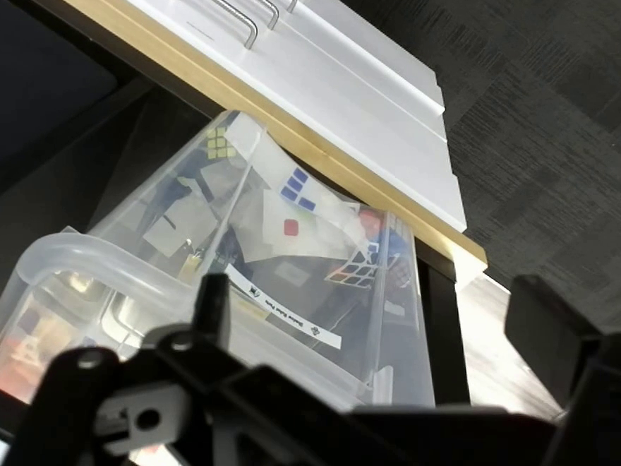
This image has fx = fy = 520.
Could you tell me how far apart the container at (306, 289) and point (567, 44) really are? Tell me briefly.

1.24 metres or so.

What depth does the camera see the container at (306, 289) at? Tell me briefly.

Approximately 0.40 metres.

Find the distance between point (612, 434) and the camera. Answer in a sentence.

I'd estimate 0.08 metres.

